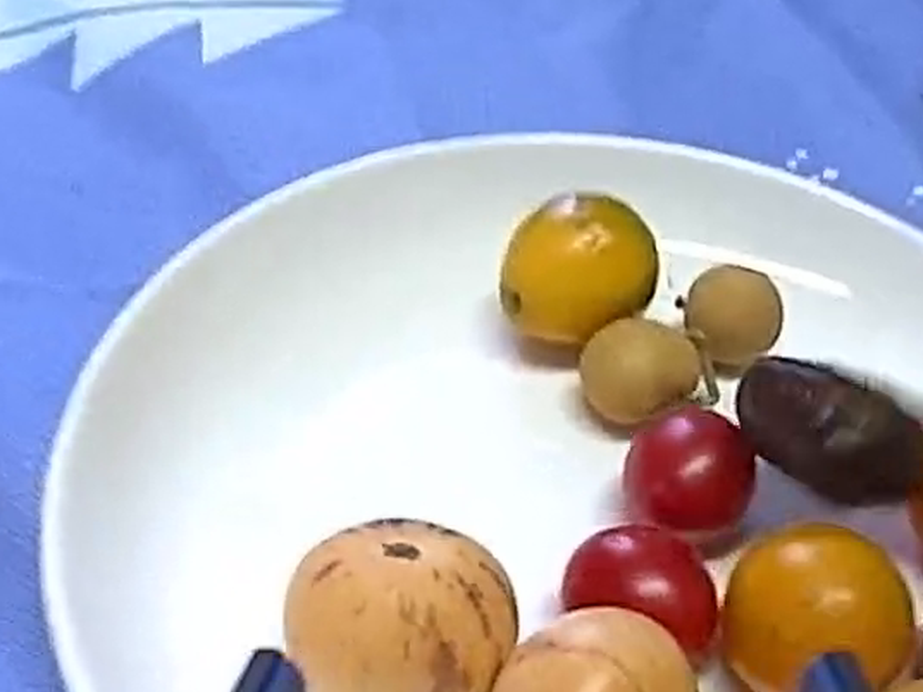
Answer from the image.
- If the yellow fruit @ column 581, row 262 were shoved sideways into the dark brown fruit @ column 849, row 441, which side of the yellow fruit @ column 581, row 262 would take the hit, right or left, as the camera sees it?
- Right
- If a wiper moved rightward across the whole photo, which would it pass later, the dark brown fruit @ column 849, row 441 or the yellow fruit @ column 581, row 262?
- The dark brown fruit
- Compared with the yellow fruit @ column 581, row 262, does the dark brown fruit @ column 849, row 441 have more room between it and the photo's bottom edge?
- No
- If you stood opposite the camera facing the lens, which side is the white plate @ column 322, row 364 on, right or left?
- Right
